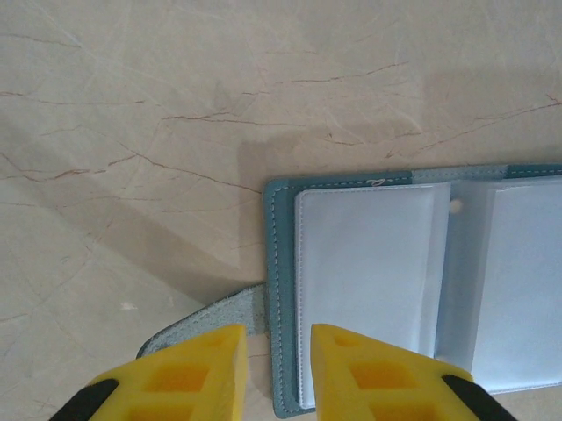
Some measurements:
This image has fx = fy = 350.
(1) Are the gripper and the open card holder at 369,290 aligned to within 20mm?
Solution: no
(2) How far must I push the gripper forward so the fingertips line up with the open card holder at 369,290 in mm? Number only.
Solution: 43
